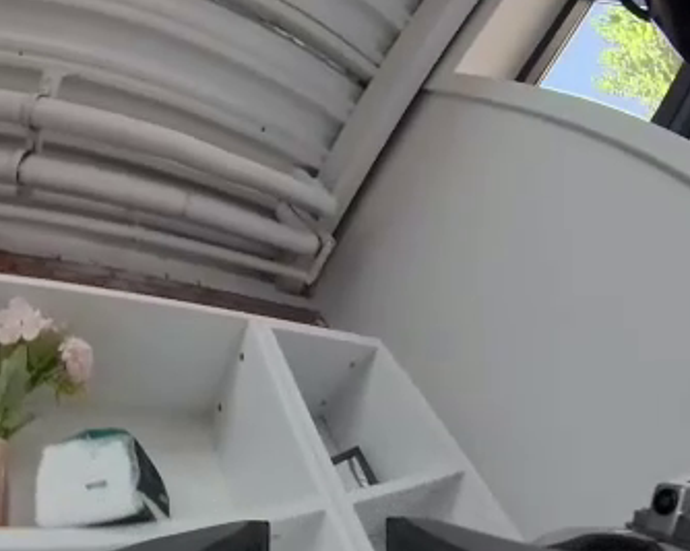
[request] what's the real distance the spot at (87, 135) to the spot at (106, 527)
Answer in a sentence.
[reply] Measured point to point, the spot at (87, 135) and the spot at (106, 527) are 95.1cm apart.
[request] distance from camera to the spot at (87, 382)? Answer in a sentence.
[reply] The spot at (87, 382) has a depth from the camera of 37.3cm.
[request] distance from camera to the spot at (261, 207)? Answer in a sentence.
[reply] In this image, the depth of the spot at (261, 207) is roughly 135.7cm.
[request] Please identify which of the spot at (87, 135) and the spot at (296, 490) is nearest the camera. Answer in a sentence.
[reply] Comparing the spot at (87, 135) and the spot at (296, 490), the smaller distance from the camera belongs to the spot at (296, 490).
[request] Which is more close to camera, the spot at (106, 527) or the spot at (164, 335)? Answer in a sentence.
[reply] Depth-wise, of the spot at (106, 527) and the spot at (164, 335), the nearer is the spot at (106, 527).
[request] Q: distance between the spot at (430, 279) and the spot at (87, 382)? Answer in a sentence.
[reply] The vector from the spot at (430, 279) to the spot at (87, 382) has a length of 93.4cm.
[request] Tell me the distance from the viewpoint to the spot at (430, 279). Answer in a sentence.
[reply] Measured from the camera, the spot at (430, 279) is 100.6cm away.
